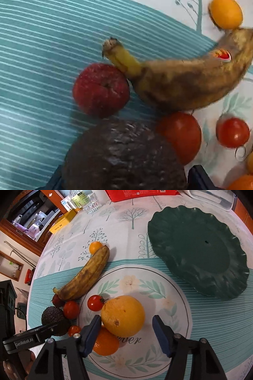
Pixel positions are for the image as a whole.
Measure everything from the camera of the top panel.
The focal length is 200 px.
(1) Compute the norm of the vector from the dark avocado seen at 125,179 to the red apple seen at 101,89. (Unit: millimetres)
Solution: 51
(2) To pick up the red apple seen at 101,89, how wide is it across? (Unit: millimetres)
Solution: 31
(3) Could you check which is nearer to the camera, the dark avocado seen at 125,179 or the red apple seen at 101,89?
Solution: dark avocado
